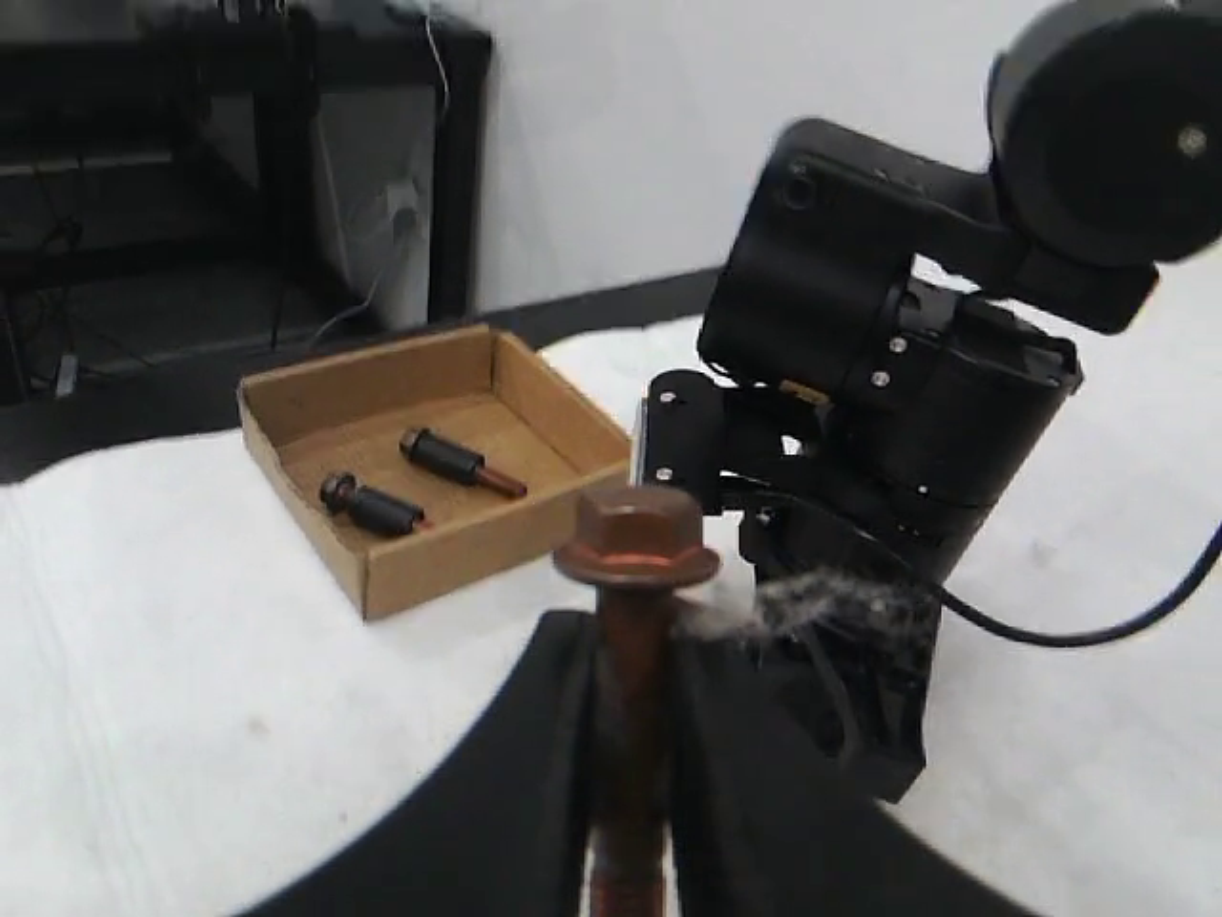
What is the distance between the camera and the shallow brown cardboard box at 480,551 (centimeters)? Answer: approx. 43.7 centimeters
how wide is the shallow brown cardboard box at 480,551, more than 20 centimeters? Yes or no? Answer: no
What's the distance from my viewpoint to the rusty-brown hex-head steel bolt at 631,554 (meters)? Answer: approx. 0.106 meters
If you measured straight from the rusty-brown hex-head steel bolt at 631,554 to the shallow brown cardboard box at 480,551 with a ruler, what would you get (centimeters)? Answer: approx. 34.0 centimeters
